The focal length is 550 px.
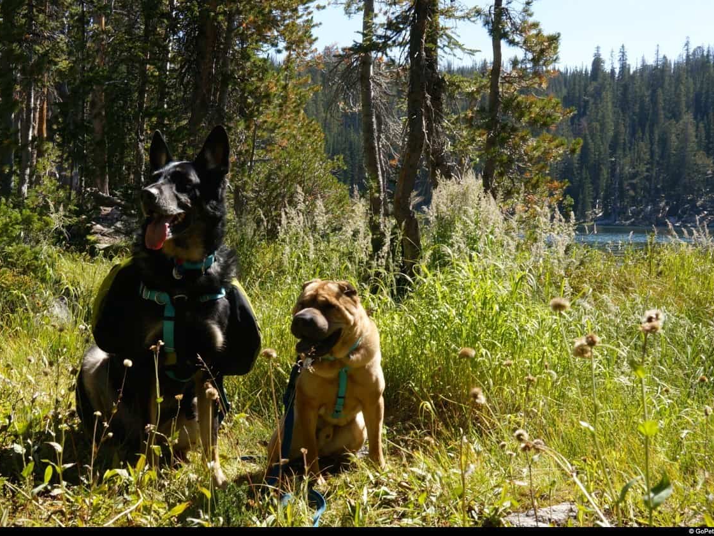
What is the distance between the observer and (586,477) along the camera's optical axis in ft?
8.13

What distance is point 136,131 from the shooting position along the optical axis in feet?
56.6

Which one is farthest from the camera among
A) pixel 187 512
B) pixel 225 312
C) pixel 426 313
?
pixel 426 313

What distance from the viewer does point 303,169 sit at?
54.4 feet

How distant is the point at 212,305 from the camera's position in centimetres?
281

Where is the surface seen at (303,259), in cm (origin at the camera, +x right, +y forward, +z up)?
(-57, 567, 9)

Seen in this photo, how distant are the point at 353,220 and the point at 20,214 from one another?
13.5 ft

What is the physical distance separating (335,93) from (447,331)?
339 inches

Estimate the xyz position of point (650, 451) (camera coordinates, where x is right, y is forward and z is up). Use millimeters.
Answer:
(1461, 2844, -917)

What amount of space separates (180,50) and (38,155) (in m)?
5.90

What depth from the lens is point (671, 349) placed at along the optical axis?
184 inches

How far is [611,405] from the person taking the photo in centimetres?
337

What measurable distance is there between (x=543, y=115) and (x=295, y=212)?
472 inches

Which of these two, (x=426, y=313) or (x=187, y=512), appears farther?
(x=426, y=313)

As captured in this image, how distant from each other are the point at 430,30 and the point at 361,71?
4793 millimetres

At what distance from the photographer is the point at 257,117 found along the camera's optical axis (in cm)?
1542

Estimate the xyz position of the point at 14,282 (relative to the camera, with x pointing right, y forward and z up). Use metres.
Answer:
(-3.71, 5.65, -0.16)

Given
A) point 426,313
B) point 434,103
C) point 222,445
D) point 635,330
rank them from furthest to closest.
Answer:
point 434,103 > point 635,330 > point 426,313 > point 222,445

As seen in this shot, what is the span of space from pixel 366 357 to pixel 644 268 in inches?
293

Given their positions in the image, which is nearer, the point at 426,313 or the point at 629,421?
the point at 629,421

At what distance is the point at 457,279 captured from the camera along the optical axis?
4.49 metres

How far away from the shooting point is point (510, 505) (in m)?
2.18

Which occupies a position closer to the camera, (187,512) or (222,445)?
(187,512)
